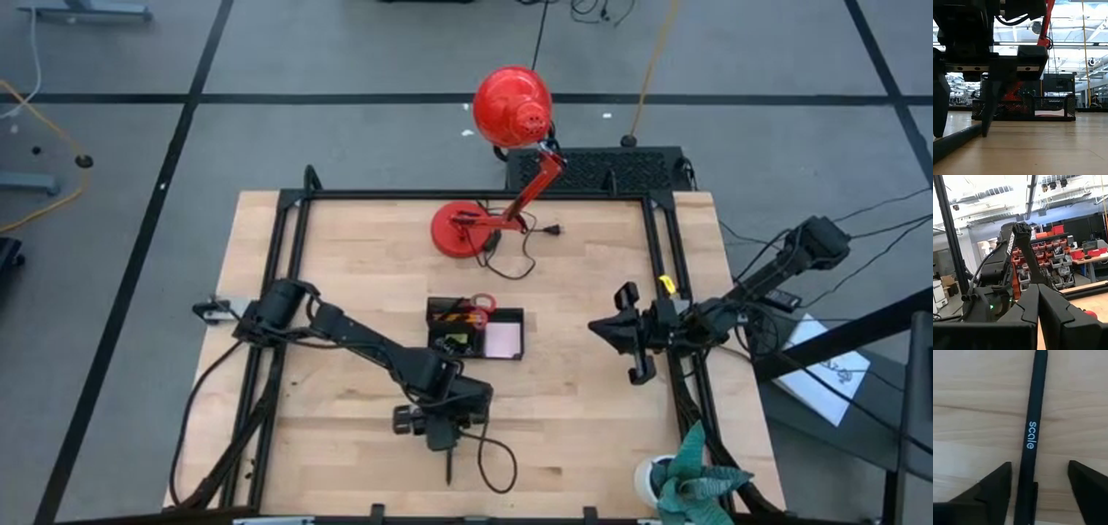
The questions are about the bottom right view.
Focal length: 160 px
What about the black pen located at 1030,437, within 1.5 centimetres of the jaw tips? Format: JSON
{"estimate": false}
